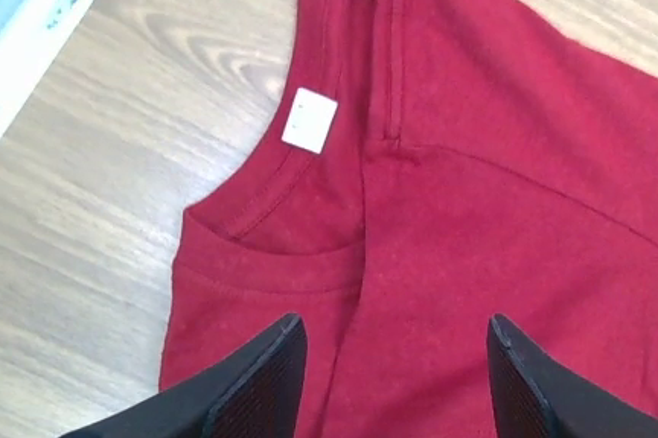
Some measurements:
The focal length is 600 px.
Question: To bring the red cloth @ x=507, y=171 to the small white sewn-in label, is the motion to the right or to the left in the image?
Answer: left

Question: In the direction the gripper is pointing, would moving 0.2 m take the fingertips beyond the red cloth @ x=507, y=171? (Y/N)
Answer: Y

